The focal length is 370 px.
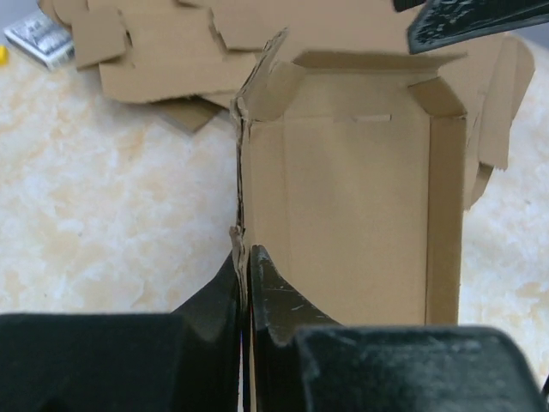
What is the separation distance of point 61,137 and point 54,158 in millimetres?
30

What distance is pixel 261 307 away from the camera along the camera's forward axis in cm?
8.6

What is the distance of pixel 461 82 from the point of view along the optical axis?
47.1 cm

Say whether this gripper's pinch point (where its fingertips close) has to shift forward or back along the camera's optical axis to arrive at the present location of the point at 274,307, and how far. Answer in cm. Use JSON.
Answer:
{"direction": "back", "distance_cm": 6.3}

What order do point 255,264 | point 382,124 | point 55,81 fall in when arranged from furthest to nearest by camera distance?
point 55,81, point 382,124, point 255,264

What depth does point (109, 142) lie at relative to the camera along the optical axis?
41.1 centimetres

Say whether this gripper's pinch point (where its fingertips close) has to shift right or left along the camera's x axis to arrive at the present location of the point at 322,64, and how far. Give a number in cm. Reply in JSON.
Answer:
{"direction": "right", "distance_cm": 4.0}

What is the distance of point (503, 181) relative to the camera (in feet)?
1.444

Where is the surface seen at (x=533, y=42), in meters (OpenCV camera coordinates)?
(0.392, -0.248, 0.586)

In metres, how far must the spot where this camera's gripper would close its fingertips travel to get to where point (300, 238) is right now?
0.128

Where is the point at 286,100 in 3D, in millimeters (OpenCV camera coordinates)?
(7, -69, 244)

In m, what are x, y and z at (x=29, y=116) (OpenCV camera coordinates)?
(-0.291, -0.106, 0.417)

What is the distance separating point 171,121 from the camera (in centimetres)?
43.5

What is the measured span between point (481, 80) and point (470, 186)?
6.28 inches

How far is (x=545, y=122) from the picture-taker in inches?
19.54

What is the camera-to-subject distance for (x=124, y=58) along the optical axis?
16.41 inches

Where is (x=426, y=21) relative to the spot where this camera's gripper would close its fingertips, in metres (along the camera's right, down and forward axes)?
(0.083, -0.107, 0.032)

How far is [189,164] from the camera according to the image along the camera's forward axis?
407mm

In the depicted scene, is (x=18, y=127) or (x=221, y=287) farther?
(x=18, y=127)

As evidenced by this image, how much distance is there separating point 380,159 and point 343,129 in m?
0.041

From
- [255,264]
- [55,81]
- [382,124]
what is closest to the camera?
[255,264]

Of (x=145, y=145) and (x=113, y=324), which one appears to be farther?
(x=145, y=145)

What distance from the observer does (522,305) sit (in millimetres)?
366

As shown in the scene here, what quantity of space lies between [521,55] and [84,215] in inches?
23.87

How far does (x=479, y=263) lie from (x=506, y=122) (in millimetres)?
182

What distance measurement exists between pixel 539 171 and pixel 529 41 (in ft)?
0.841
